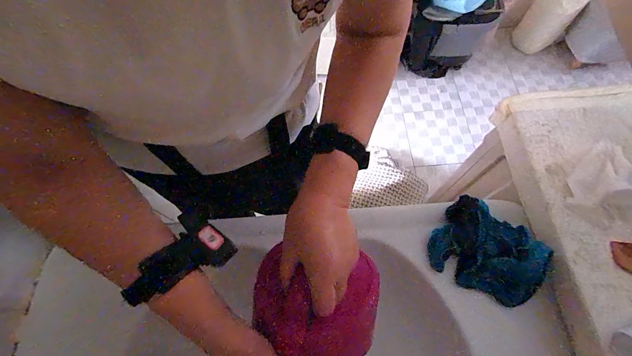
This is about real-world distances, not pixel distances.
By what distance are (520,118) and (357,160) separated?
1.012ft

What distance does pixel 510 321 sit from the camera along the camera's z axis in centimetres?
42.2

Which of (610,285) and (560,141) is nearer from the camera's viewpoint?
(610,285)

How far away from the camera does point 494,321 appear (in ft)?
1.405

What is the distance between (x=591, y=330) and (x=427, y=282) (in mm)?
190

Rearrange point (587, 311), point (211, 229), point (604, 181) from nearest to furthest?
1. point (211, 229)
2. point (587, 311)
3. point (604, 181)

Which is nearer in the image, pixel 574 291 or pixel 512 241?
pixel 574 291

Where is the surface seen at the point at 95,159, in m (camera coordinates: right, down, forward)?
(-0.215, -0.018, 0.291)

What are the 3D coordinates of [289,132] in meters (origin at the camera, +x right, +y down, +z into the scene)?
(-0.039, -0.064, 0.427)

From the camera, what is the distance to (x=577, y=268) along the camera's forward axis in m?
0.377

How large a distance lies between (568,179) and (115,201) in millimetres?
570

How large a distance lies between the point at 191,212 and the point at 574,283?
1.628ft

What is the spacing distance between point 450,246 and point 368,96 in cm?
27.8

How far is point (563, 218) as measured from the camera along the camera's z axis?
0.399 m

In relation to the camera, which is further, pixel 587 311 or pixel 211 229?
pixel 587 311

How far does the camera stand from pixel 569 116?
47.0 centimetres

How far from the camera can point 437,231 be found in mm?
481

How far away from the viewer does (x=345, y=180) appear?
0.336 m

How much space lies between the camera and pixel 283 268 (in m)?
0.339

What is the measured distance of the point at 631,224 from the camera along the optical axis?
0.390 m

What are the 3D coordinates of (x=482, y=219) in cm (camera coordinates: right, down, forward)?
(25.1, 6.3, 44.9)

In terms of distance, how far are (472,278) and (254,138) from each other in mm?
382

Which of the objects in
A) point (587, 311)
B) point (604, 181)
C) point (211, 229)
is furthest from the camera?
point (604, 181)
